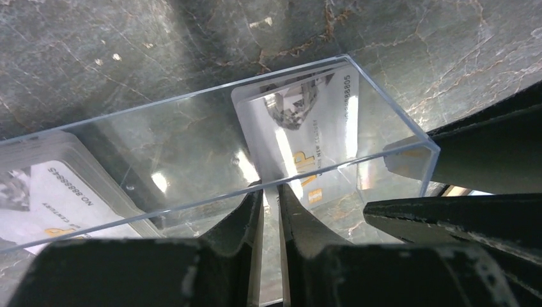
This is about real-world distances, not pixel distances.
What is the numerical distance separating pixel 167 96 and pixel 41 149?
0.059m

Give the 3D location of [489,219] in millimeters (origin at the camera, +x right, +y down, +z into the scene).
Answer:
(49, 15, 63)

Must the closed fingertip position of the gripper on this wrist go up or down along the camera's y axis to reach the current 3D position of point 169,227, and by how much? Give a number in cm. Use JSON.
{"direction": "down", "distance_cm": 3.0}

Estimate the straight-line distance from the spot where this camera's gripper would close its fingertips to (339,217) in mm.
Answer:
88

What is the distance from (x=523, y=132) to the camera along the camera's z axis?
73 mm

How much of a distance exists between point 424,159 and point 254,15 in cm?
8.3

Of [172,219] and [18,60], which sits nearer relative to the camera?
[18,60]

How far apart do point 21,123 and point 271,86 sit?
0.110 metres

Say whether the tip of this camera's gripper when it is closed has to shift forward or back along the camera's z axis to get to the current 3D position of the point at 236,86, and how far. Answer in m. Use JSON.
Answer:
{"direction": "back", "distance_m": 0.026}

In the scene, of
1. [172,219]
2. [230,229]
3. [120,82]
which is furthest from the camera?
[172,219]

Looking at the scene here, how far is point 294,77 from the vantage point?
0.121 meters

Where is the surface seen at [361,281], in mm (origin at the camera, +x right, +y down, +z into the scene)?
(9, 14, 30)

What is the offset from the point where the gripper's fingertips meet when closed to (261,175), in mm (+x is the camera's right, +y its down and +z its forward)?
(-5, -8, -5)

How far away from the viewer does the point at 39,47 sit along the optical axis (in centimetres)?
10.1

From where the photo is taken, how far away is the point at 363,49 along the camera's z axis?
12.2 centimetres

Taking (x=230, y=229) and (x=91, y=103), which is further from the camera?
(x=91, y=103)

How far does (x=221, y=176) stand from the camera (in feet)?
0.526

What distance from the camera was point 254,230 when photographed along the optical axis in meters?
0.085

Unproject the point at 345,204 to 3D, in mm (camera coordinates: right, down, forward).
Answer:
(51, 37, 203)

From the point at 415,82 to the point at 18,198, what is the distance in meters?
0.193

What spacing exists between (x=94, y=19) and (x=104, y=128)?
4.9 centimetres

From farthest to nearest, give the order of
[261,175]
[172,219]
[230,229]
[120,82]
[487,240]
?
[172,219]
[261,175]
[120,82]
[230,229]
[487,240]

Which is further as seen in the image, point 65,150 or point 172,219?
point 172,219

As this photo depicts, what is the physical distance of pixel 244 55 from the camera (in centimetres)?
11.5

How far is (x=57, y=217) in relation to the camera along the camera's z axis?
13.1 centimetres

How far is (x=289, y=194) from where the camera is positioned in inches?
4.89

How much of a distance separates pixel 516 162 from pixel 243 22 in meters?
0.103
